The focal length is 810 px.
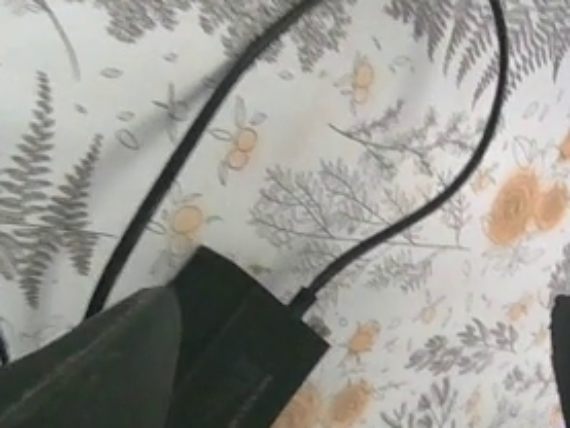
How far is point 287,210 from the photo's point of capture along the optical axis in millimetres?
329

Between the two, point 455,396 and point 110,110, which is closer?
point 110,110

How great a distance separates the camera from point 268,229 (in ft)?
1.073

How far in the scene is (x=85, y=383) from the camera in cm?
10.7

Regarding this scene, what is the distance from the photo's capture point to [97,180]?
0.887ft

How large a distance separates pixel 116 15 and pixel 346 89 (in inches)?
4.17

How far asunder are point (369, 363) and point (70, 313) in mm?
172

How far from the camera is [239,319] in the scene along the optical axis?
28.9cm

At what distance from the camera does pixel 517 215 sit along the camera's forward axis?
442 mm

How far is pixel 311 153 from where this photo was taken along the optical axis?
0.326m

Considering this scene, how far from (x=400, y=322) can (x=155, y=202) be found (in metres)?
0.170

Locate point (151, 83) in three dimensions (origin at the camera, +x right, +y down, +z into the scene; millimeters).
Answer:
(-43, -43, 270)

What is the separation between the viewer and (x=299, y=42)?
0.989 ft

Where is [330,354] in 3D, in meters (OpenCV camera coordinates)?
(0.022, 0.066, 0.381)

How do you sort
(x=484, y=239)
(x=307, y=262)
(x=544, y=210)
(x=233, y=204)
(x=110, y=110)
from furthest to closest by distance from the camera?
(x=544, y=210)
(x=484, y=239)
(x=307, y=262)
(x=233, y=204)
(x=110, y=110)

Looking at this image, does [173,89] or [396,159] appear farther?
[396,159]

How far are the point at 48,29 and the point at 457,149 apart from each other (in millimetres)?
211

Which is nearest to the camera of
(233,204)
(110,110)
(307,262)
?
(110,110)

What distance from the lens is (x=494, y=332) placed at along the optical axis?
473 millimetres

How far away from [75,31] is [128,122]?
0.115 feet

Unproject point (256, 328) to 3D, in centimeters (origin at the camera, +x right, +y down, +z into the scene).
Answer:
(-1.0, 4.1, 29.3)

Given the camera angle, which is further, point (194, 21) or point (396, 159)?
point (396, 159)

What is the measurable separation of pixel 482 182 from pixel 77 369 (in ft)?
1.091
